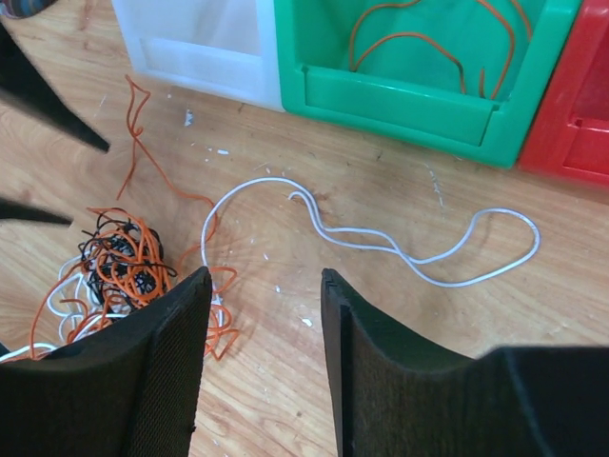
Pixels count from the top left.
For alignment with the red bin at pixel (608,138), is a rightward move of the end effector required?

yes

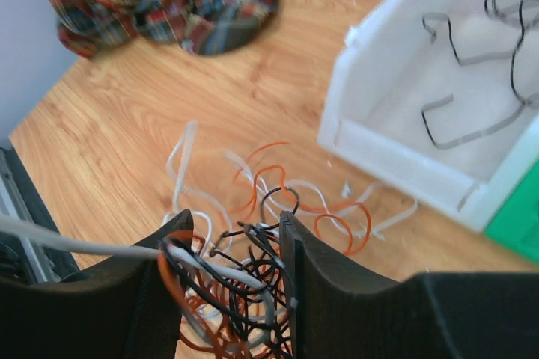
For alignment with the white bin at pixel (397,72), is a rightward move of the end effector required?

yes

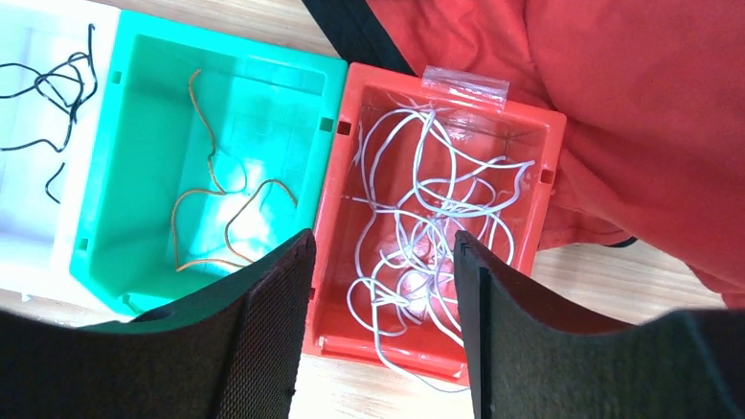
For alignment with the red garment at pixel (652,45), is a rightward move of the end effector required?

yes

